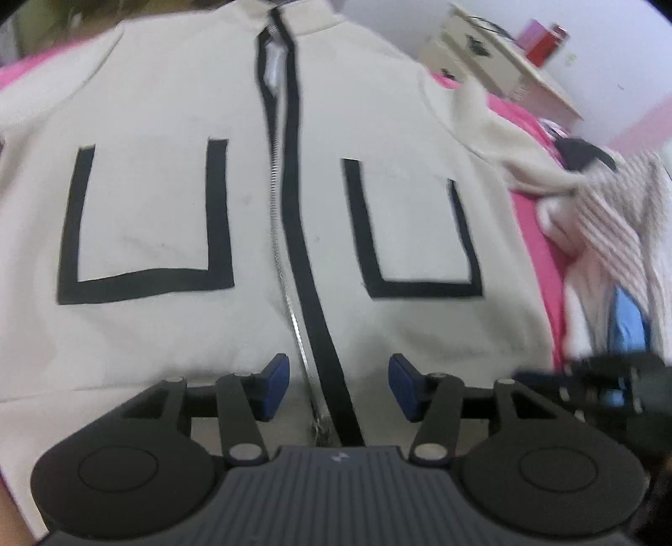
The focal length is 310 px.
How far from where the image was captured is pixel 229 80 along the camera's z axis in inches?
9.44

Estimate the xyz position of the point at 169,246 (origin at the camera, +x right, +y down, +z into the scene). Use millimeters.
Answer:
(-103, -25, 174)

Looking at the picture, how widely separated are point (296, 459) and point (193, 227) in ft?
0.554

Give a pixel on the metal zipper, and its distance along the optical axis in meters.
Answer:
(275, 202), 0.213 meters

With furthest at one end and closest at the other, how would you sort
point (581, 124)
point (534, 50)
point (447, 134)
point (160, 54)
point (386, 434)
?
point (581, 124) > point (534, 50) > point (447, 134) > point (160, 54) > point (386, 434)

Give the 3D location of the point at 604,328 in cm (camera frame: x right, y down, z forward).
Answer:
(30.6, 4.8, 26.0)

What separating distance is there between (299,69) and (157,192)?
0.683 ft

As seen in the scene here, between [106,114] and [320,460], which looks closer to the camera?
[320,460]

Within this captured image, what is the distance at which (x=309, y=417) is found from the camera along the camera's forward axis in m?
0.165

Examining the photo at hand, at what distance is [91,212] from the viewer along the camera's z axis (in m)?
0.159

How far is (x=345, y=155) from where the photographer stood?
25.2 cm

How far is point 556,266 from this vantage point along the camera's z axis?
1.087 feet

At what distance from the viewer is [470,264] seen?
0.843ft

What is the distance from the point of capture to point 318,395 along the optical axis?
17.2cm

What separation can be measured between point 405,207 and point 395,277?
0.067 m

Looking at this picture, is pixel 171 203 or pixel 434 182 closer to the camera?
pixel 171 203

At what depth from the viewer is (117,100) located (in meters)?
0.189

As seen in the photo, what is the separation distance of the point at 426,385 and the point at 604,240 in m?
0.330
